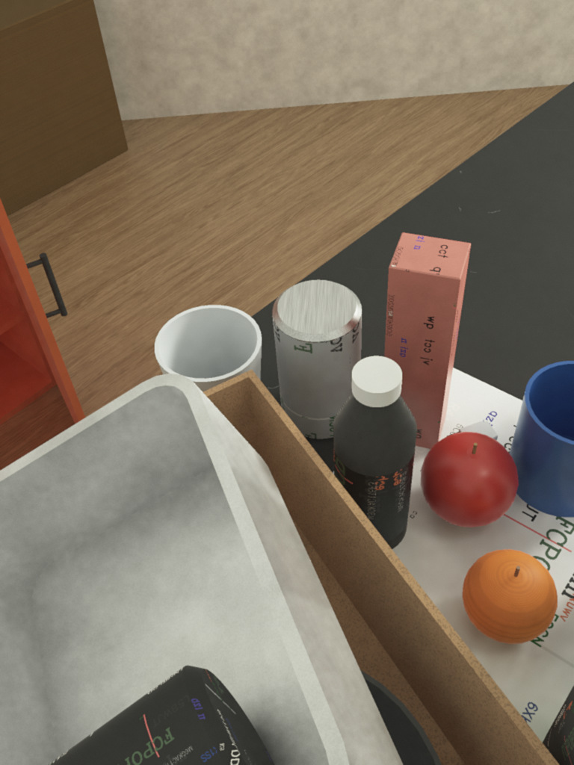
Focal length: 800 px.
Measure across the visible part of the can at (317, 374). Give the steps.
True size ~ 13.1 cm
Opposite edges: (317, 280), (317, 438)
Apparent size = 438 - 280 = 158 px
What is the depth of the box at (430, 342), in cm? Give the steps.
True size ~ 4.9 cm
Opposite edges: (385, 336), (455, 346)
Apparent size = sqrt((455 - 385)**2 + (346 - 336)**2) = 71 px
Depth = focal length * true size / apparent size = 800 * 4.9 / 71 = 55.2 cm
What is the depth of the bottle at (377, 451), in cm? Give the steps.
True size ~ 5.2 cm
Opposite edges: (333, 447), (414, 455)
Apparent size = sqrt((414 - 333)**2 + (455 - 447)**2) = 81 px
Depth = focal length * true size / apparent size = 800 * 5.2 / 81 = 51.4 cm
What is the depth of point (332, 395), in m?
0.615
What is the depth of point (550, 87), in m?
2.696
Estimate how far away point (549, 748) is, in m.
0.417
